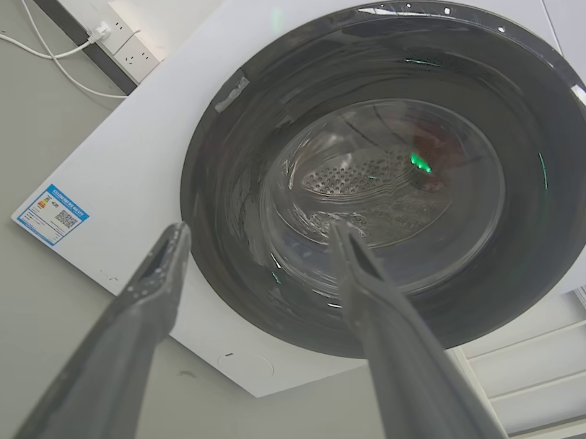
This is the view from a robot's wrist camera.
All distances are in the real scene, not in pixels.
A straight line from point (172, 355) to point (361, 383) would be 78 cm long.
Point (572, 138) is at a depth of 38 cm.
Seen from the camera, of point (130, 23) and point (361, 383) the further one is point (361, 383).
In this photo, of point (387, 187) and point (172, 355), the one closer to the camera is point (387, 187).
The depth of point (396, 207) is 53 cm.
